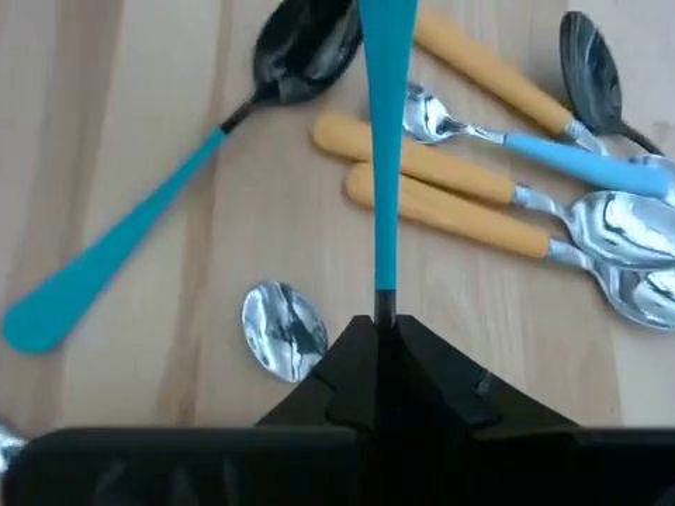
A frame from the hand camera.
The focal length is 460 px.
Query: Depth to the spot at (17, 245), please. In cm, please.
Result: ~16.7 cm
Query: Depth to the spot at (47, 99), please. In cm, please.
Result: ~18.3 cm
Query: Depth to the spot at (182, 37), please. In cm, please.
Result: ~20.3 cm
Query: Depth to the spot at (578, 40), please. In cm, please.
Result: ~22.5 cm
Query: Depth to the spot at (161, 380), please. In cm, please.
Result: ~16.6 cm
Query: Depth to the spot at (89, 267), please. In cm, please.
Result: ~16.9 cm
